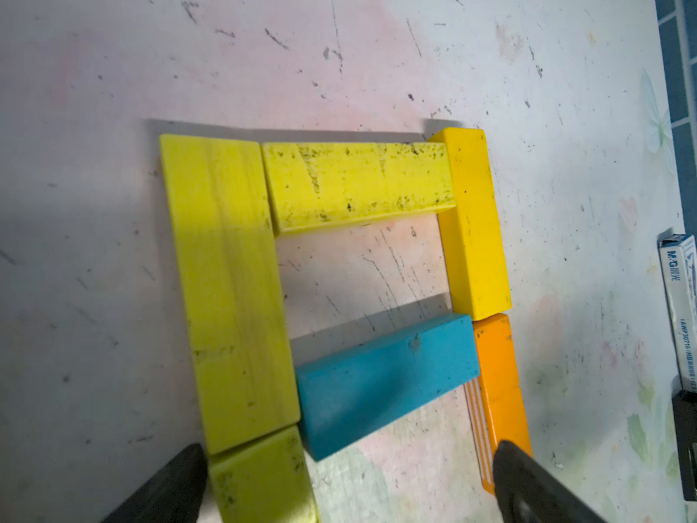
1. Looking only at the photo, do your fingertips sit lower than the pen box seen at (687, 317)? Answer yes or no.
Yes.
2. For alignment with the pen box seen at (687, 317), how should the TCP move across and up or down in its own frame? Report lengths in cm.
The alignment correction needed for the pen box seen at (687, 317) in the gripper's own frame is 34 cm to the right and 8 cm down.
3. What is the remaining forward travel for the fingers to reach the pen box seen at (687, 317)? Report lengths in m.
0.19 m in the pointing direction.
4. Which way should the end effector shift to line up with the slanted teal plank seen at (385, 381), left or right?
Right, judging by the image.
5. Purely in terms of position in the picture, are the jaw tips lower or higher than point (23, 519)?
The jaw tips are higher in the picture.
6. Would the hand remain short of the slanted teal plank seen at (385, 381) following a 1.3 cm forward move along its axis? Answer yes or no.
yes
